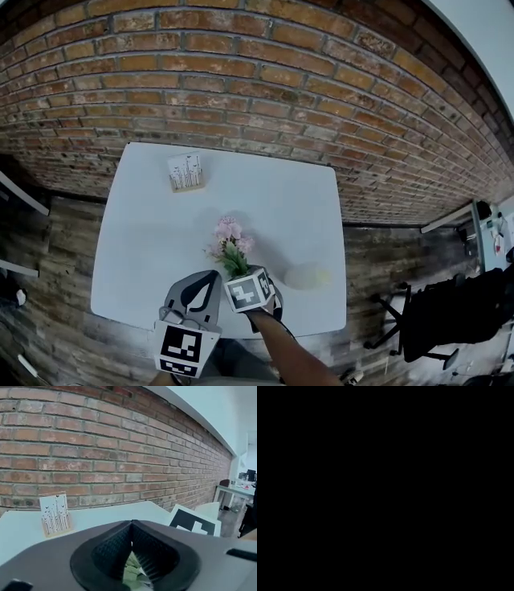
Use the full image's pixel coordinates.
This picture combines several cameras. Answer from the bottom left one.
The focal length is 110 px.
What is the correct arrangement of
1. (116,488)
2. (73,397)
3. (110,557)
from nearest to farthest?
(110,557) → (73,397) → (116,488)

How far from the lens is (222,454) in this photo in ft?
4.557

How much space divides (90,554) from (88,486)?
1.519 feet

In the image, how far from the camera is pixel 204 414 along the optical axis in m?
0.589

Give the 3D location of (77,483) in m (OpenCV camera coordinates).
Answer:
(-0.232, -0.020, 0.461)

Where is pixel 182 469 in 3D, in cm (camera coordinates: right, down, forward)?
(45.3, -14.9, 82.7)

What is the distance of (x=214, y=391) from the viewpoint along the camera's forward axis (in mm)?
613

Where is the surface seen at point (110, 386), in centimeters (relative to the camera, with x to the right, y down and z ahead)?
(-9.4, -48.4, 36.8)

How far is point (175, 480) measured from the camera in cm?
81.9

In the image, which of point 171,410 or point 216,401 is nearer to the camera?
point 171,410

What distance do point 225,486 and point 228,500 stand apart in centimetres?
153.1

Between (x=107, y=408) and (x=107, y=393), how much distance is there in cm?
7.8

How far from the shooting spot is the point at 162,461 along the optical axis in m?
0.684

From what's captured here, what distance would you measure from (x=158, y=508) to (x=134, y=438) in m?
0.424

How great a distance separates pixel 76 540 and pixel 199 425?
1.210 metres

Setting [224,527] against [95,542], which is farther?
[224,527]

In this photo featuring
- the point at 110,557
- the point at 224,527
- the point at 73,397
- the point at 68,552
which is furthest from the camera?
the point at 224,527

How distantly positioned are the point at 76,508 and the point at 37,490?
0.196 meters

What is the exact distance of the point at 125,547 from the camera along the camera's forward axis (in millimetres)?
102

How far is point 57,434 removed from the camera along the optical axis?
1.160ft

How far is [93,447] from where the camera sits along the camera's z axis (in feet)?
1.454

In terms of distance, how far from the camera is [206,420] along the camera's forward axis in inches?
25.04

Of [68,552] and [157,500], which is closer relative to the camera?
[68,552]
